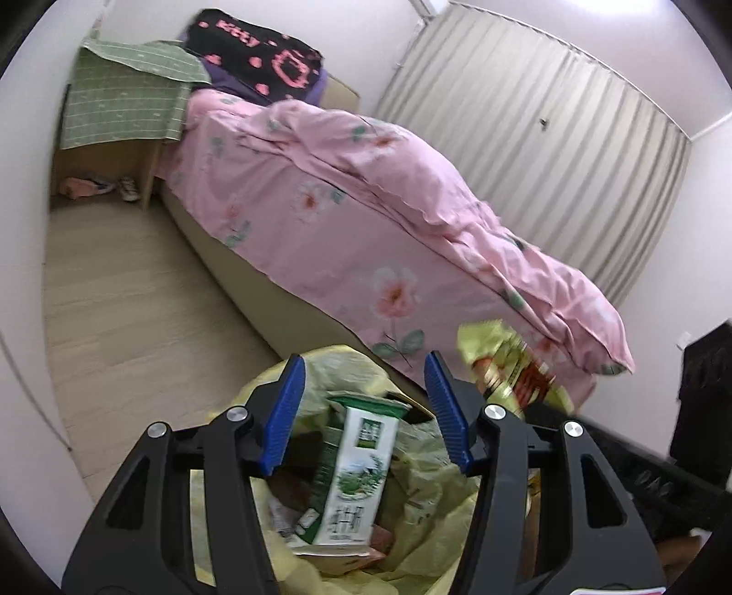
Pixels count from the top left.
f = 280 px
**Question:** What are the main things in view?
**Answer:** A bed with pink floral bedding, curtains, a lined bin with a green and white carton, a crumpled wrapper, a green checked cloth, shoes and a black gripper.

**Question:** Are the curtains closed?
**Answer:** Yes, they are closed.

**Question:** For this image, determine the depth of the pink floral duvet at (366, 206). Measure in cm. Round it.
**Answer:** Its depth is about 58 cm.

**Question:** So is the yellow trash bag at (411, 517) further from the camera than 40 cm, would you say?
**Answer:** Nope.

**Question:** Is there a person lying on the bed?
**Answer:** No, nobody is lying on the bed.

